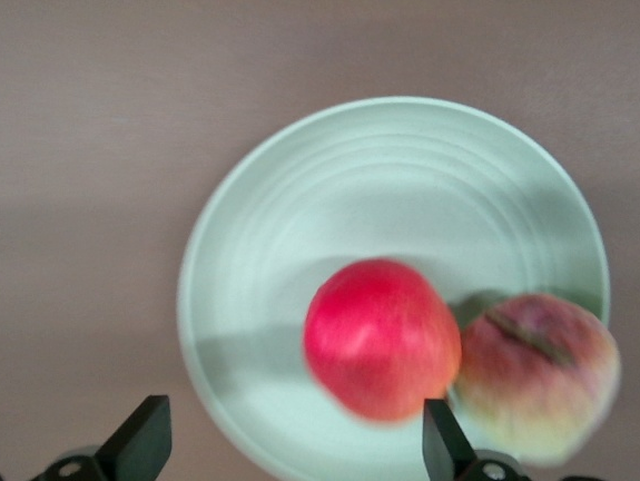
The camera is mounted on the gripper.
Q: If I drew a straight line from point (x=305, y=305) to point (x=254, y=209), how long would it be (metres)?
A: 0.064 metres
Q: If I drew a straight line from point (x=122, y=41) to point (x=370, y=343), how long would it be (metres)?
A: 0.207 metres
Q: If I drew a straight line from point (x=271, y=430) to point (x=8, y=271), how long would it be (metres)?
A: 0.185 metres
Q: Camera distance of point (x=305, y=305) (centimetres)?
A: 25.4 centimetres
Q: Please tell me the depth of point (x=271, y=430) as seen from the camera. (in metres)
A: 0.256 metres
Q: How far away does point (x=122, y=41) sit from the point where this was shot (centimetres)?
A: 23.8 centimetres
